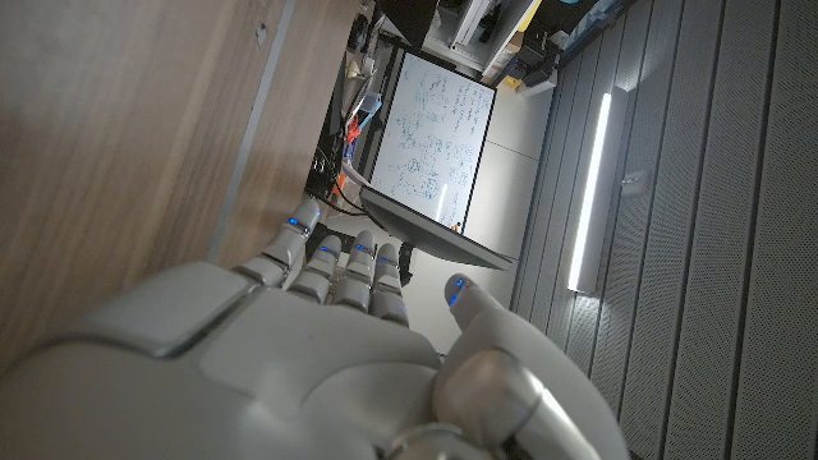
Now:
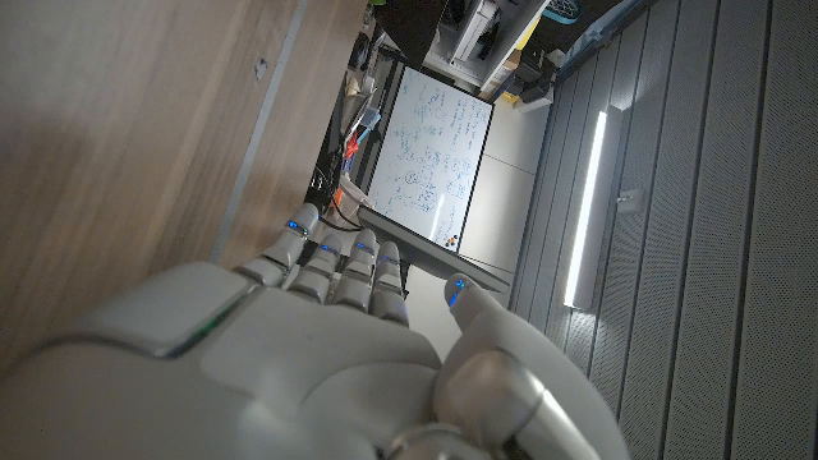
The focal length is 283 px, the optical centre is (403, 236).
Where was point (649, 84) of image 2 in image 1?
[656, 63]
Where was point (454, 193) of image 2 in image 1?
[457, 180]
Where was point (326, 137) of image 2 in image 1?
[327, 118]
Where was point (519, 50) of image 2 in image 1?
[521, 32]
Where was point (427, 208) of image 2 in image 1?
[430, 196]
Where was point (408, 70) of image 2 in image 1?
[408, 57]
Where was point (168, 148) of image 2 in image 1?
[176, 101]
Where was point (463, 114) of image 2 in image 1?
[465, 100]
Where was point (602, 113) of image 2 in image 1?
[607, 94]
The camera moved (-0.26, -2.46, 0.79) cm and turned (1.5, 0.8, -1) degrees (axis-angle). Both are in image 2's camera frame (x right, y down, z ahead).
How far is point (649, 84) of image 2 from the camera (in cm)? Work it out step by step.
Same point in image 1: (656, 63)
Lens distortion: small, but non-square pixels can throw off triangulation
Depth ≈ 165.3 cm
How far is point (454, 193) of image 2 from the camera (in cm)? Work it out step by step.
Same point in image 1: (457, 180)
Lens distortion: small
Corrected for the turn = (457, 180) rotated by (-1.5, -0.8, 1) degrees = (454, 189)
Parallax in y = 189 - 193 = -4 px, too small to triangulate
Depth ≈ 215.4 cm
